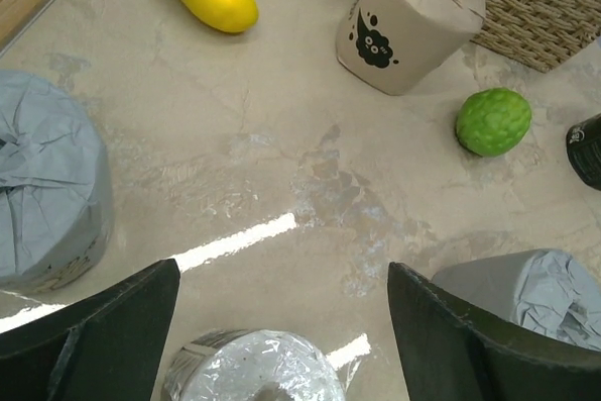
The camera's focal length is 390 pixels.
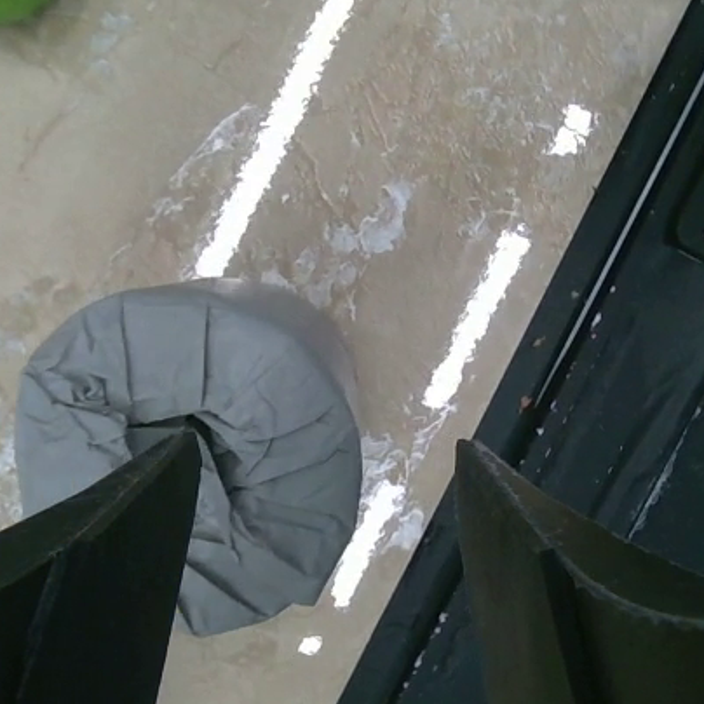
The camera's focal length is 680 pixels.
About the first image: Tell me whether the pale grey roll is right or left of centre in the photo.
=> Left.
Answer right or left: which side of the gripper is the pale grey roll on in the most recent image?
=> Left.
